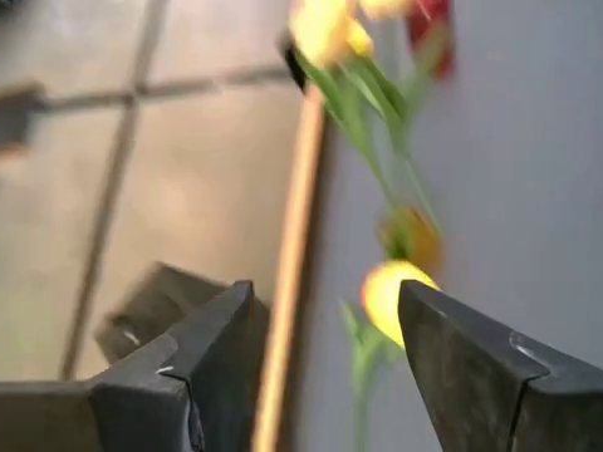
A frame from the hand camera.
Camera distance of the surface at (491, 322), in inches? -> 3.2 in
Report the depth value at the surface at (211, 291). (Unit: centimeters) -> 98.7 cm
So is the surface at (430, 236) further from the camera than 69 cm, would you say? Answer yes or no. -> no
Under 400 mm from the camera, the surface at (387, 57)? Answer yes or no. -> no
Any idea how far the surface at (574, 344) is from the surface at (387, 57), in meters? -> 0.424 m
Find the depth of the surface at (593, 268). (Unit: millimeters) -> 416 mm
